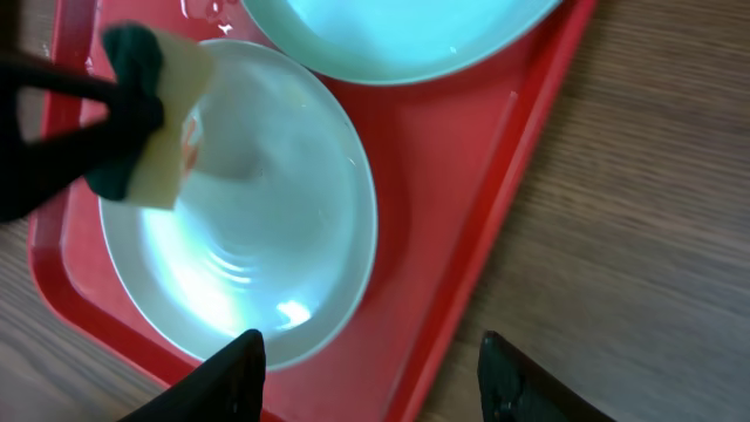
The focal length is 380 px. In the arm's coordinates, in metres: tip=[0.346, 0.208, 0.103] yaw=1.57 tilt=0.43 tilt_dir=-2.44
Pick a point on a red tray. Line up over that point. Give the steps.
Red tray: at (449, 129)
Spot straight below the gripper: (431, 256)
Gap right in the image ≈ 0.007 m
Gap up in the image ≈ 0.065 m
Image right, in the arm's axes = (cos(yaw), sin(yaw)) = (cos(1.57), sin(1.57)) = (0.001, 1.000)
Image up, in the arm's axes = (-sin(yaw), cos(yaw)) = (-1.000, 0.001)
Move = gap right × image right + gap up × image up = 0.007 × (0.001, 1.000) + 0.065 × (-1.000, 0.001) = (-0.065, 0.007) m
Target = tip + move = (0.346, 0.208) + (-0.065, 0.007) = (0.281, 0.215) m
Distance to move = √((-0.065)² + 0.007²) = 0.065 m
Lined up before the move (within 0.02 m)? 0.065 ≥ 0.02, so no
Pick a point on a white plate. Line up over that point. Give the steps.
White plate: at (240, 263)
Spot straight below the gripper: (431, 256)
Gap right in the image ≈ -0.116 m
Gap up in the image ≈ -0.012 m
Image right, in the arm's axes = (cos(yaw), sin(yaw)) = (cos(1.57), sin(1.57)) = (0.001, 1.000)
Image up, in the arm's axes = (-sin(yaw), cos(yaw)) = (-1.000, 0.001)
Move = gap right × image right + gap up × image up = -0.116 × (0.001, 1.000) + (-0.012) × (-1.000, 0.001) = (0.012, -0.116) m
Target = tip + move = (0.346, 0.208) + (0.012, -0.116) = (0.358, 0.092) m
Distance to move = √(0.012² + (-0.116)²) = 0.117 m
Lined up before the move (within 0.02 m)? 0.117 ≥ 0.02, so no
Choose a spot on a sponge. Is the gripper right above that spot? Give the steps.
Sponge: at (162, 66)
Spot straight below the gripper: (431, 256)
Gap right in the image ≈ -0.120 m
Gap up in the image ≈ 0.092 m
Image right, in the arm's axes = (cos(yaw), sin(yaw)) = (cos(1.57), sin(1.57)) = (0.001, 1.000)
Image up, in the arm's axes = (-sin(yaw), cos(yaw)) = (-1.000, 0.001)
Move = gap right × image right + gap up × image up = -0.120 × (0.001, 1.000) + 0.092 × (-1.000, 0.001) = (-0.092, -0.120) m
Target = tip + move = (0.346, 0.208) + (-0.092, -0.120) = (0.254, 0.088) m
Distance to move = √((-0.092)² + (-0.120)²) = 0.151 m
Lined up (within 0.02 m)? 0.151 ≥ 0.02, so no
